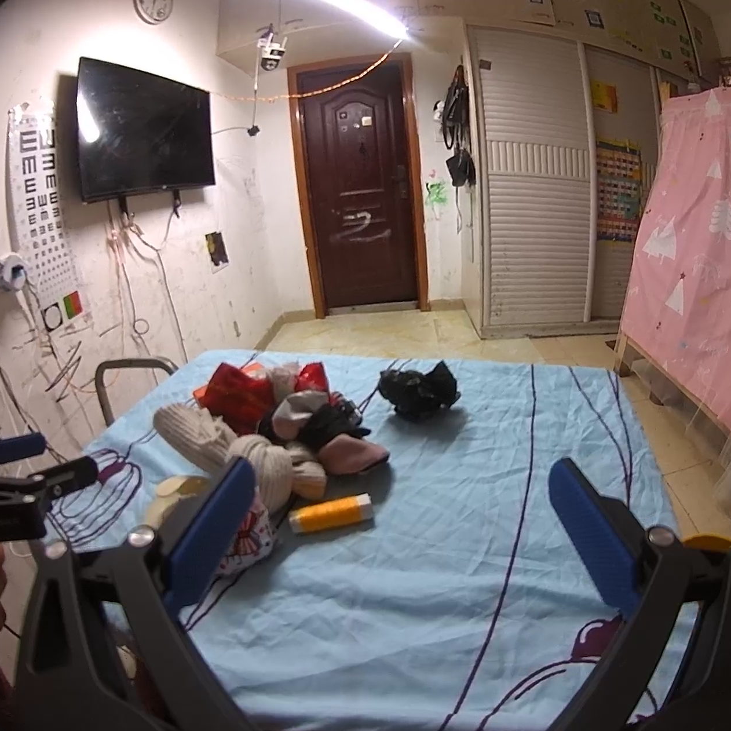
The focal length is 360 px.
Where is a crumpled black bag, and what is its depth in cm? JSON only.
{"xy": [419, 394], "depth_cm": 31.3}
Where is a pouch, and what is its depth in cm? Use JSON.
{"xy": [248, 539], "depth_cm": 18.7}
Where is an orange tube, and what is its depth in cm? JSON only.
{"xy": [332, 513], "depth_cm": 22.2}
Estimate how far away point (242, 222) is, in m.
2.036
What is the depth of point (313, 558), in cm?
20.1
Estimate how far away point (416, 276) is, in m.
2.737
